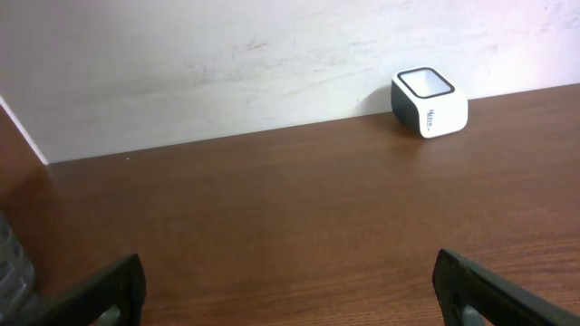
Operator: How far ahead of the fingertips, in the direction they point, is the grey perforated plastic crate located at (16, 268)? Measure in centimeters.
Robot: ~16.6 centimeters
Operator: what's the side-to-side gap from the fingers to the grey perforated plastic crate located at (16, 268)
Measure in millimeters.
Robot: 302 millimeters to the left
